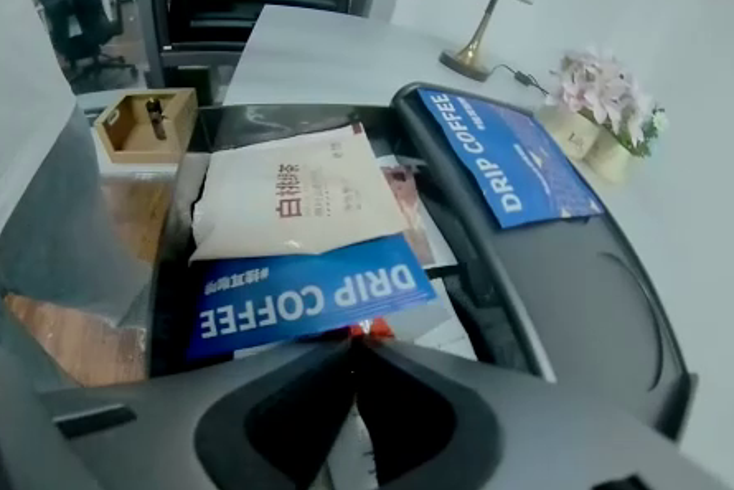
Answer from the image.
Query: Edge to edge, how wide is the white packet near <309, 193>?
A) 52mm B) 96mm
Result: B
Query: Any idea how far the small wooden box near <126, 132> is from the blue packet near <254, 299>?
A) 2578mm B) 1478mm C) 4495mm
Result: B
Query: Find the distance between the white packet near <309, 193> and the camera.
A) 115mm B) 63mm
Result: A
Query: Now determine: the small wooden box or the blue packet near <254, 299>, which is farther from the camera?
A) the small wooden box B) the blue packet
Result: A
